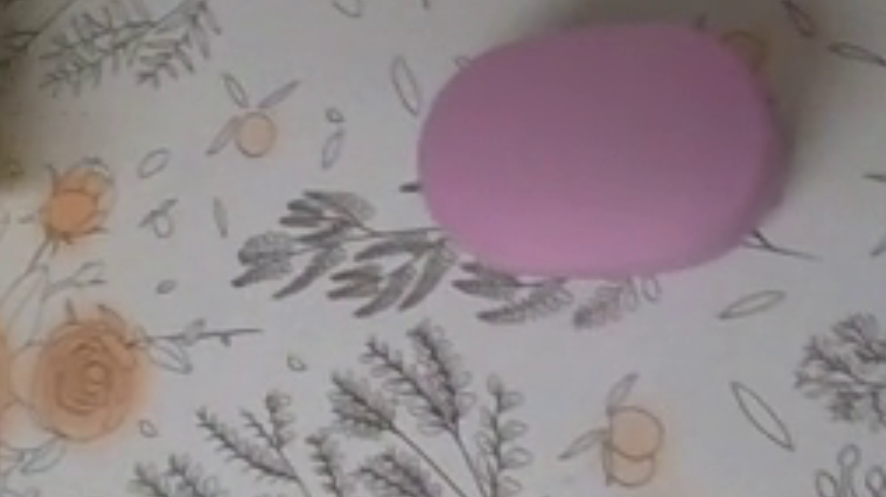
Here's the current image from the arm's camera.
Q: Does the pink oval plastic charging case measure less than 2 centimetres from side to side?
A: No
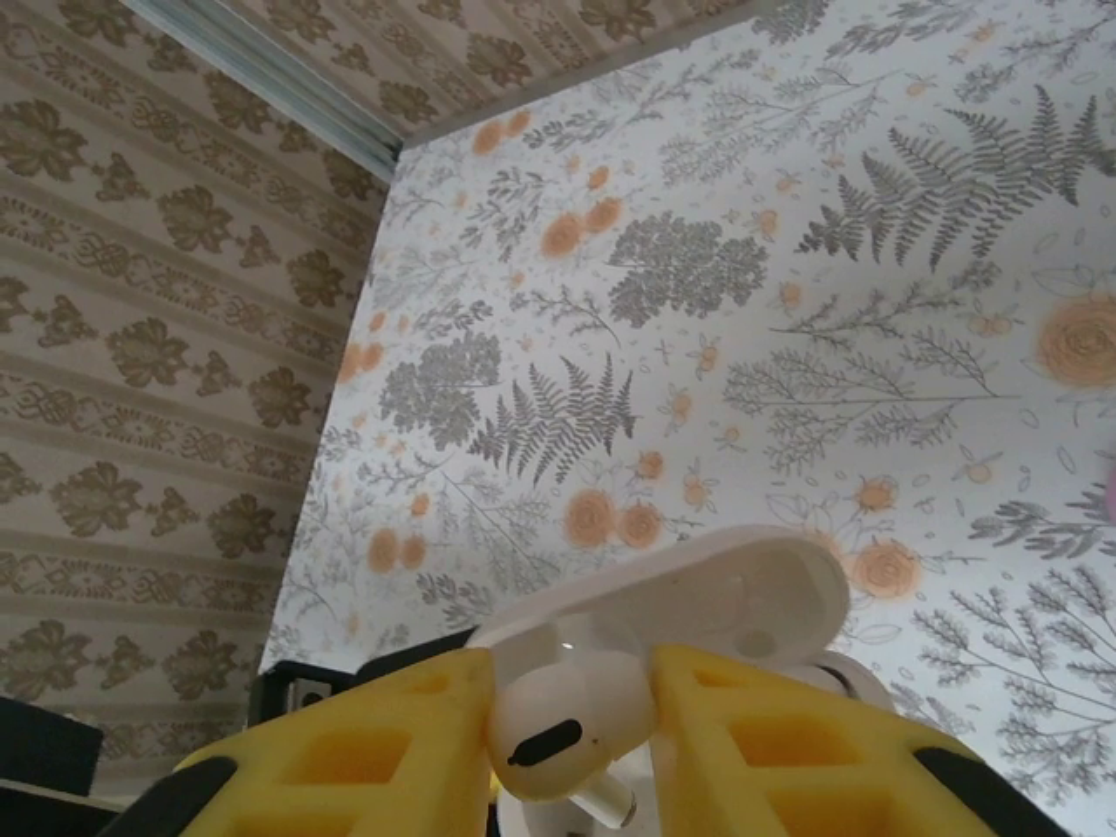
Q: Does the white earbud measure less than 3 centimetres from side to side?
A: Yes
